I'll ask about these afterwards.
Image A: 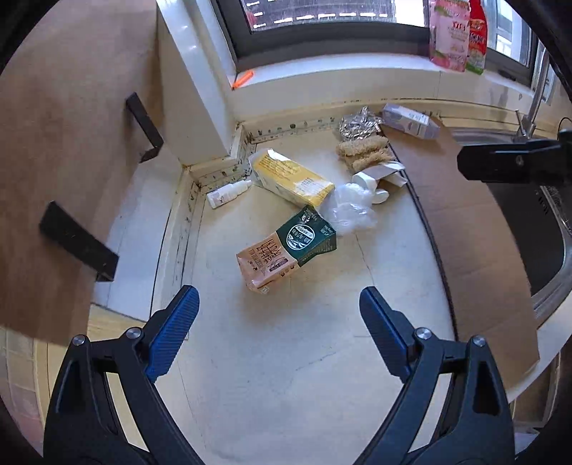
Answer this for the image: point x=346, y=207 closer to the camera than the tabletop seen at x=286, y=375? no
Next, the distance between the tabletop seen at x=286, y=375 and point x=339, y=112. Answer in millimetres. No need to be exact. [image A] 508
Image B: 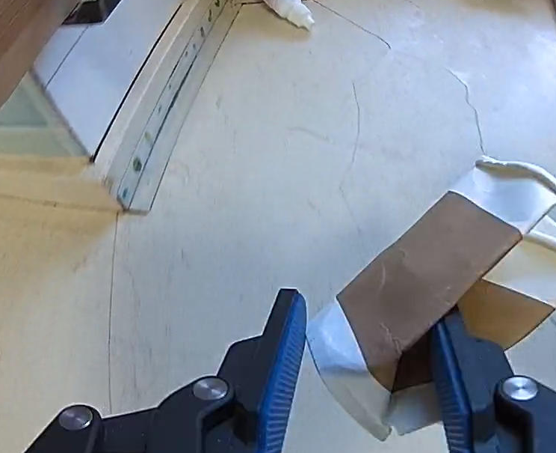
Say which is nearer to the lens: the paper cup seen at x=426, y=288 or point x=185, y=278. paper cup seen at x=426, y=288
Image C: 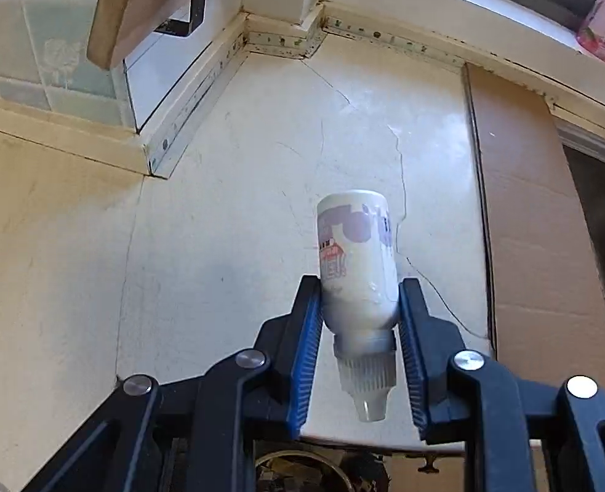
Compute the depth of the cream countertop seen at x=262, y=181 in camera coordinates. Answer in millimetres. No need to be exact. 406
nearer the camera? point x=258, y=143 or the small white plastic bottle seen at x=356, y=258 small white plastic bottle seen at x=356, y=258
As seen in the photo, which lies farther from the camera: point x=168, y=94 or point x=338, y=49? point x=338, y=49
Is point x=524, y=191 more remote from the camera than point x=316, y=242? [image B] no
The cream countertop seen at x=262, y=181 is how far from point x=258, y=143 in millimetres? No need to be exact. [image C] 59
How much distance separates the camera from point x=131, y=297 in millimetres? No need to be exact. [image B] 342
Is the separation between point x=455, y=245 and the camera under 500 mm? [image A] yes
